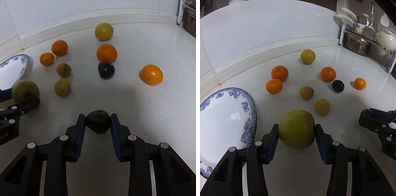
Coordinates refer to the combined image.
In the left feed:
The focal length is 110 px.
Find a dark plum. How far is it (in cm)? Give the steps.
Position in the image: (98, 121)
Edge pixels: (92, 130), (106, 111)
Apparent size = √((106 − 92)² + (130 − 111)²) = 24 px
Actual size ≈ 2.6 cm
Depth = focal length × actual size ÷ apparent size = 110 × 2.6 ÷ 24 = 11.9 cm
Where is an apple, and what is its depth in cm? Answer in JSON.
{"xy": [25, 89], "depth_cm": 14.1}
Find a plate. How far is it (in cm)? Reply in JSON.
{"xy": [6, 73], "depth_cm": 24.2}
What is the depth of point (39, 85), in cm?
19.9
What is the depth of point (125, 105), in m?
0.153
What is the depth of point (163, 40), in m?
0.269
